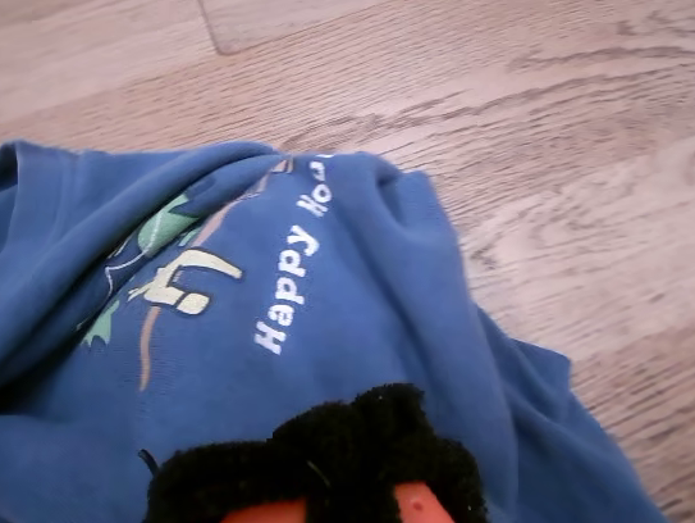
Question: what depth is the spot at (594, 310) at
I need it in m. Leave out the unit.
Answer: 0.192

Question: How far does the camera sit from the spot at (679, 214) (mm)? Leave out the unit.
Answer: 204

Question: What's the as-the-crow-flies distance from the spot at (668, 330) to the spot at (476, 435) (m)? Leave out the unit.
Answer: 0.117

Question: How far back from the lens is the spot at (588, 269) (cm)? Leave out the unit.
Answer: 19.7

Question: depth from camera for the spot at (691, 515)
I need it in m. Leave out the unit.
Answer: 0.167

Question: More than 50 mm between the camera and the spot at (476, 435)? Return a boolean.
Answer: True

